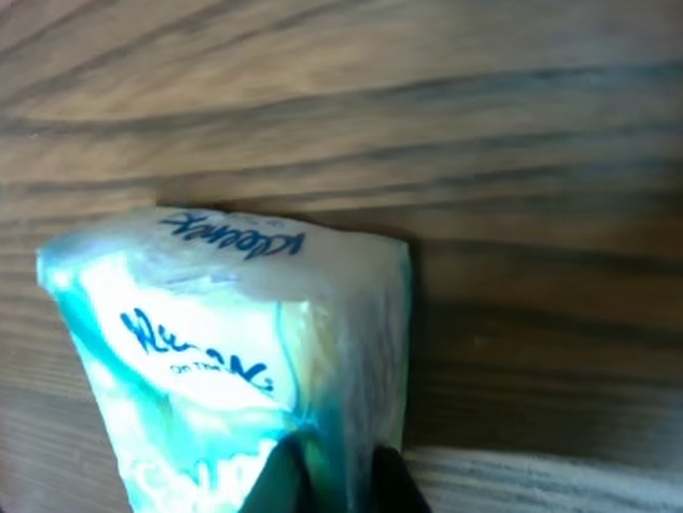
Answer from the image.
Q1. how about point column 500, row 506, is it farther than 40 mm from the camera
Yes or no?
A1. Yes

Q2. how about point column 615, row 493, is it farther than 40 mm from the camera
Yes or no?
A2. Yes

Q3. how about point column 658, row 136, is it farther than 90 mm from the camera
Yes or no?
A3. No

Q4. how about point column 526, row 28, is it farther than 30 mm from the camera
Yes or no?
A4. Yes

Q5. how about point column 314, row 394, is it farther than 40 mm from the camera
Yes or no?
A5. Yes

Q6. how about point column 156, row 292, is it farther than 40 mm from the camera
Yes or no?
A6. Yes

